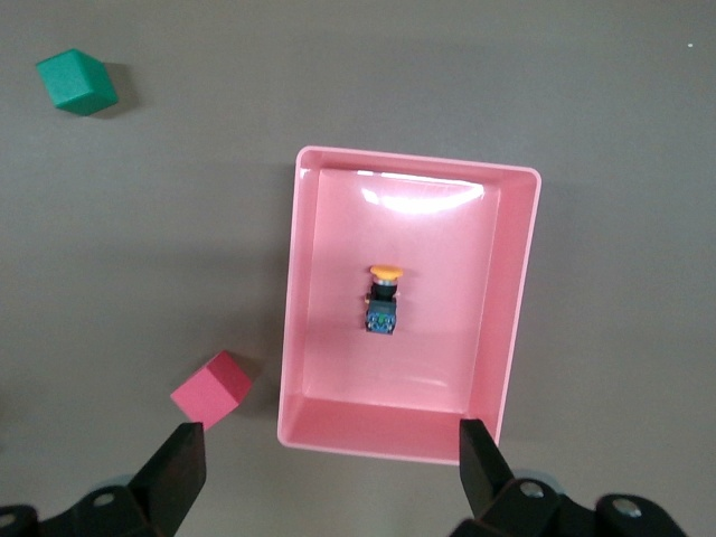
Input: For this image, determine the depth of pixel (500,387). Report lengths in cm.
Output: 45.8
Input: Distance from pixel (459,314) to pixel (104,273) in cm?
Output: 45.5
Input: Pick the nearer of pixel (222,429) and pixel (470,122).
Output: pixel (470,122)
Input: In the actual world, pixel (500,387) is how far from pixel (556,369) in cm?
Output: 13.7
Input: Checking: how far is pixel (95,273) from pixel (222,429) in cm?
Output: 26.2
Input: Is pixel (104,273) less than 25 cm out from the lens?
Output: nope
Input: Is pixel (95,273) nearer than 98 cm to the camera or not?
Output: yep
Input: Pixel (459,314) — depth in cm?
Output: 54.0
